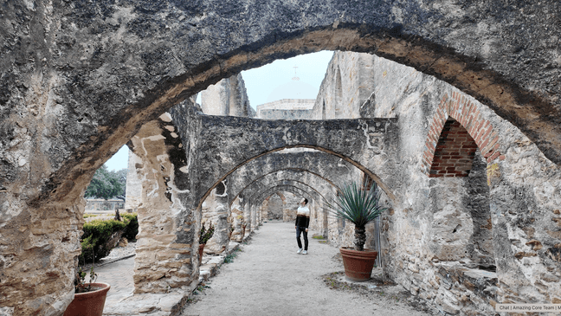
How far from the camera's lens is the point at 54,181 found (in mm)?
1791

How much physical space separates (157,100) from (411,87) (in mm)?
4436

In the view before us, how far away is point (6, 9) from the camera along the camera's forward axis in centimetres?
159

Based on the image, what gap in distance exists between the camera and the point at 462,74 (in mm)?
2020

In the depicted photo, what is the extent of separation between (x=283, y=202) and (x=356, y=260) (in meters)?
21.4

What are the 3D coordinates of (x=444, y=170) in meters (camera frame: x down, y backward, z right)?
(0.18, -4.61, 2.21)

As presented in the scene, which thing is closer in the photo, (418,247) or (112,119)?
(112,119)

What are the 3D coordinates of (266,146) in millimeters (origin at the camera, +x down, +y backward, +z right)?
(-187, -5688, -238)

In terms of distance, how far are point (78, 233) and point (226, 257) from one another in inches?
259

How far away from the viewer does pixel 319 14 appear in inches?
77.1

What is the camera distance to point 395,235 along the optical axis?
5906 mm

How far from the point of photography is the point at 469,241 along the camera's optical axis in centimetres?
452

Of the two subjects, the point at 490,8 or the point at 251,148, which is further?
the point at 251,148

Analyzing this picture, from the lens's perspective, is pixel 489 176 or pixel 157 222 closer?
pixel 489 176

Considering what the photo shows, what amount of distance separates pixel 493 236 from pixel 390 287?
8.74 ft

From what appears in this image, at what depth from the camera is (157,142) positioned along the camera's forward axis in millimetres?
4586

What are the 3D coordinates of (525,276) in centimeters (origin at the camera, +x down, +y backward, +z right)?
(99, -284, 203)

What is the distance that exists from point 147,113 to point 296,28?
1.00 metres

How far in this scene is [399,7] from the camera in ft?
6.42

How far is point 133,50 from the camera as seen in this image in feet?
6.12

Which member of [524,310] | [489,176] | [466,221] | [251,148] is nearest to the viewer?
[524,310]

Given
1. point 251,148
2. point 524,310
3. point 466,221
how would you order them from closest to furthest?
1. point 524,310
2. point 466,221
3. point 251,148

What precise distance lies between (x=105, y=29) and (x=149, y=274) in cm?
391
